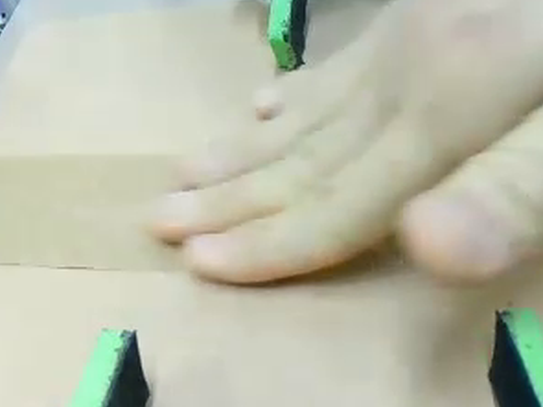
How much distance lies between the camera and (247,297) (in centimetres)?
18.4

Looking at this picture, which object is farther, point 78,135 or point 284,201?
point 78,135

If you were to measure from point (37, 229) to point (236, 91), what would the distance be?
93mm

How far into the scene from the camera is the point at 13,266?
19.3cm

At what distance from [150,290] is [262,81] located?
0.337 feet

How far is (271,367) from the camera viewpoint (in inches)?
6.41

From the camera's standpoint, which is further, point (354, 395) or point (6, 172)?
point (6, 172)

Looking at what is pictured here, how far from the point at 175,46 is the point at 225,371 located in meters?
0.160

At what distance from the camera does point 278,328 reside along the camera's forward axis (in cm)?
17.0

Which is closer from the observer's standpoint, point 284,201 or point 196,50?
point 284,201

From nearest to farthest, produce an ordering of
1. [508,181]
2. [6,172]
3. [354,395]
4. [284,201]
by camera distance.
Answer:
[508,181], [354,395], [284,201], [6,172]

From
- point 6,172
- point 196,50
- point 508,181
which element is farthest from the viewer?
point 196,50

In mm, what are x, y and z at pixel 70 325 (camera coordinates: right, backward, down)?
(-55, -177, 34)

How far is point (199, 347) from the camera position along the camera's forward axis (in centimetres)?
16.9

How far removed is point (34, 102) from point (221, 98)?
0.080m

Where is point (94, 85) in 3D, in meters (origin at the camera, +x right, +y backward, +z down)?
(-0.073, -0.265, -0.048)

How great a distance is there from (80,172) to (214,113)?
54mm

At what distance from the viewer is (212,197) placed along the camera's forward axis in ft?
0.647

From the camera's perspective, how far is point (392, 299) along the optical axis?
0.174 m

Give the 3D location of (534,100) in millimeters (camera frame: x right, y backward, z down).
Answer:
(56, -133, -21)

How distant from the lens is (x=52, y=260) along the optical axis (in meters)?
0.195

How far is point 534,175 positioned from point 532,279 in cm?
4.9

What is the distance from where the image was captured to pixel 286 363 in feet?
0.535
